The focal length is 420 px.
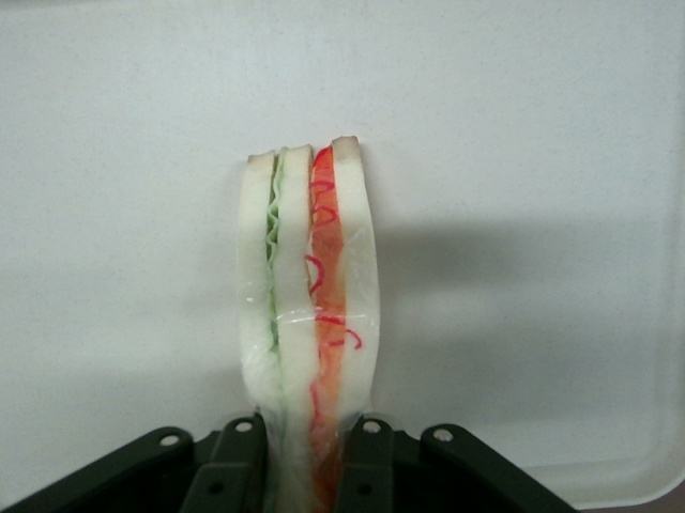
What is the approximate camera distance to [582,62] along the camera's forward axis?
0.172 m

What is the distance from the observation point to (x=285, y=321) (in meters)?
0.131

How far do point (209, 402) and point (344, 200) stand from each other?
132 mm

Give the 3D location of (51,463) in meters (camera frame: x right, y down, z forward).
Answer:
(-0.153, 0.105, 0.216)

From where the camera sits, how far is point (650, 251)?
18.9 centimetres

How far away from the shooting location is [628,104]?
17.5 centimetres

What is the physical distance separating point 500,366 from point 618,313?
0.197ft

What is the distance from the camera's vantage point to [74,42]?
0.565ft

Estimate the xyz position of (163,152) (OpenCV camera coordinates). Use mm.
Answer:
(-80, -48, 182)

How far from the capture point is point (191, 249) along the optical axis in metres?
0.192

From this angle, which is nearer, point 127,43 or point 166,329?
point 127,43

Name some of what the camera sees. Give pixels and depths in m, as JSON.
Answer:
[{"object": "tray", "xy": [535, 128], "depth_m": 0.178}, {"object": "sandwich", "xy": [305, 310], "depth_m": 0.132}]

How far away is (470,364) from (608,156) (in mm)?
113

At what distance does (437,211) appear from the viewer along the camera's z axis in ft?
0.609

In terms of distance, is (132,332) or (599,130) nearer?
(599,130)

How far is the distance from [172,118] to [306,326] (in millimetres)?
114

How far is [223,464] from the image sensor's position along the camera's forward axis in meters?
0.096
